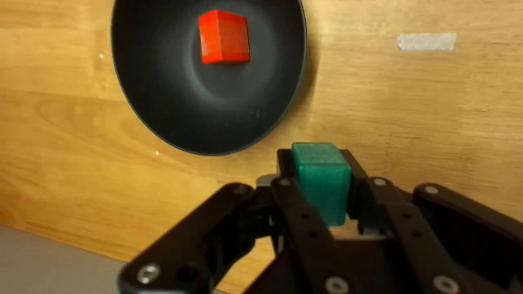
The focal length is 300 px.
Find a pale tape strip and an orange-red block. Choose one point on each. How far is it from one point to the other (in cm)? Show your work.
Pale tape strip: pixel (426, 41), depth ~ 23.8 cm
Orange-red block: pixel (224, 38), depth ~ 25.4 cm
Difference across the image ~ 16.3 cm
Depth difference = 25.4 - 23.8 = 1.6 cm
Total distance = sqrt(difference across the image**2 + depth difference**2) = sqrt(16.3**2 + 1.6**2) = 16.4 cm
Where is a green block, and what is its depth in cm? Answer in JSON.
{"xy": [324, 188], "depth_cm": 14.0}
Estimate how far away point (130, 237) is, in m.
0.39
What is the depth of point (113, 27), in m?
0.25
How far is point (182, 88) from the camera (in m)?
0.30
